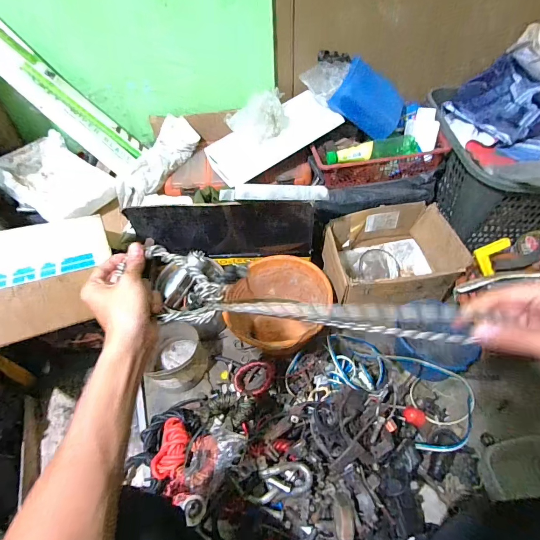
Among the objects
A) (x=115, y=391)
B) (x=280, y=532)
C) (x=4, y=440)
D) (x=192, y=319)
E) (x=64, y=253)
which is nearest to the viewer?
(x=115, y=391)

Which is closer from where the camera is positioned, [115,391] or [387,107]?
[115,391]

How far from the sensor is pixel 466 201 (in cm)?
86.4

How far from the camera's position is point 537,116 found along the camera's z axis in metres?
0.86

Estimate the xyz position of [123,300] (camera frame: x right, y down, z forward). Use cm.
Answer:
(-16.0, 3.3, 37.7)

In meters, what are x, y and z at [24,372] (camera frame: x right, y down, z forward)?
(-0.589, 0.245, 0.823)

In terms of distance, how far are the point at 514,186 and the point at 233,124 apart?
0.67 m

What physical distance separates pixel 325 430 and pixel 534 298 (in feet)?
1.66

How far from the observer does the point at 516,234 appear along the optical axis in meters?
0.91

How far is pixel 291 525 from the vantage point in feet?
1.91

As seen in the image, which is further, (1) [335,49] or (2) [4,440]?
(1) [335,49]

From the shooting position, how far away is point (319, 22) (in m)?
0.84

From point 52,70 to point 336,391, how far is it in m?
0.96

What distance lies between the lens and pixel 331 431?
680 millimetres

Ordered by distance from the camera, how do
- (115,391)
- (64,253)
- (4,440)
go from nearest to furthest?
(115,391) < (64,253) < (4,440)

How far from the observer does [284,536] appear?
0.57 m

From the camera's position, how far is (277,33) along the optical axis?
83.9cm

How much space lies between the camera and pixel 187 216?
778 millimetres

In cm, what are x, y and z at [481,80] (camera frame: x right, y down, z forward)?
(58.3, -52.0, 94.3)

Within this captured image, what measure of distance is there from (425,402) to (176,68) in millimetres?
1016

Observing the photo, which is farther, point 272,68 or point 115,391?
point 272,68

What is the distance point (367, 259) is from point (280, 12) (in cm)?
64.6

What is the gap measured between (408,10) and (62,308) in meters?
1.01
